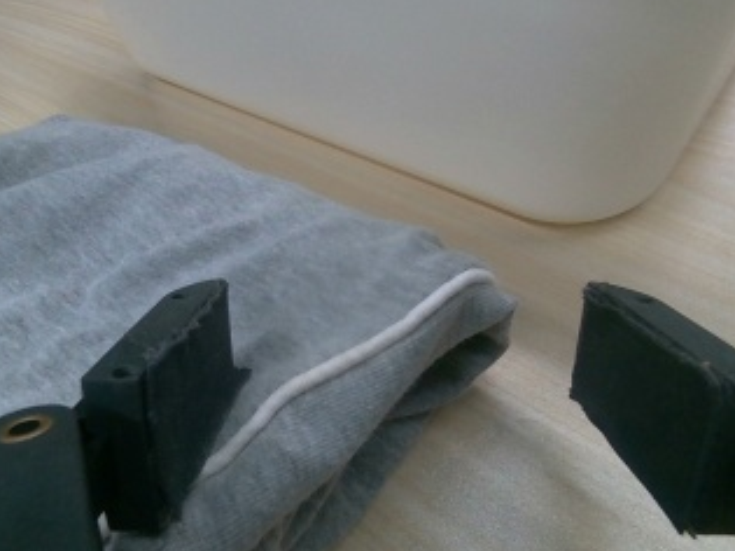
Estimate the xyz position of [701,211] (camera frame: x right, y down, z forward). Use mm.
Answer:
(103, -20, 158)

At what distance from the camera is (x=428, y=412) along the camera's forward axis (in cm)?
11.5

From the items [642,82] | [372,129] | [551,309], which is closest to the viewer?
[642,82]

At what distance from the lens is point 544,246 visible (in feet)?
0.519

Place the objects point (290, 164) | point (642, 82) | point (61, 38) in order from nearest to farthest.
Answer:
1. point (642, 82)
2. point (290, 164)
3. point (61, 38)

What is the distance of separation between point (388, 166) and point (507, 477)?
115 millimetres

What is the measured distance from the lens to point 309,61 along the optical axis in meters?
0.164

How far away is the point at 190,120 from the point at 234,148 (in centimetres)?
3.5

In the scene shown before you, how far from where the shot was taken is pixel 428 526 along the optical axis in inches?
4.56

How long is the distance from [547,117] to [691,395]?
0.082 metres

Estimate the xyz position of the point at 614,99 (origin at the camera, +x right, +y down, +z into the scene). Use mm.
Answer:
(56, -40, 116)

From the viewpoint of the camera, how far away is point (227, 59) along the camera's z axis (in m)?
0.196

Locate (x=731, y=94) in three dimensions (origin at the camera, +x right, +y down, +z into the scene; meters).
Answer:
(0.134, -0.066, 0.188)

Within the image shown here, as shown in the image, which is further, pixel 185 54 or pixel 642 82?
pixel 185 54

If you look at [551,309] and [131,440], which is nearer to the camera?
[131,440]

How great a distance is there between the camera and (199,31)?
192mm

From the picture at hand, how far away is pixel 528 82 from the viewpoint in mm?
120

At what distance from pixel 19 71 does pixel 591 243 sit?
317 mm

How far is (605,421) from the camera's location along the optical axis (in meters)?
0.084

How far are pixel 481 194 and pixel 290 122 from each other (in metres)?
0.088

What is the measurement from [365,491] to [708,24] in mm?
118

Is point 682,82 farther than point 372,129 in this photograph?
No

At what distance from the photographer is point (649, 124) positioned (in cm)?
12.3
